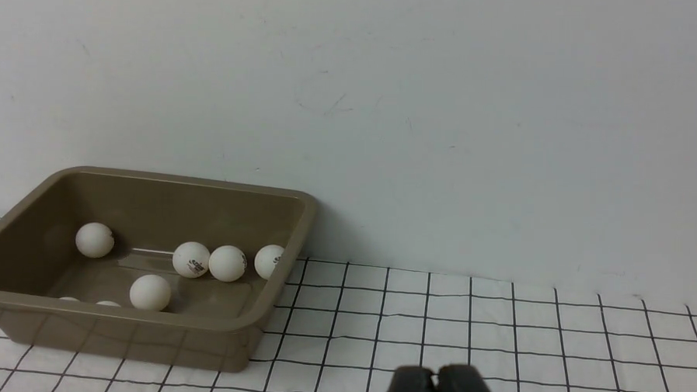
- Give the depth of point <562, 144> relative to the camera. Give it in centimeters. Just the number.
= 68.1
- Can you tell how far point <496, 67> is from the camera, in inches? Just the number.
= 25.8
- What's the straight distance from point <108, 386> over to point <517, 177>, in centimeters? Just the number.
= 44.5
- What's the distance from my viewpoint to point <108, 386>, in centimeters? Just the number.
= 67.2
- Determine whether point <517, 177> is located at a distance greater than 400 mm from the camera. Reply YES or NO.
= YES
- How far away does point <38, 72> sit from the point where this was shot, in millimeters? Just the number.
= 782
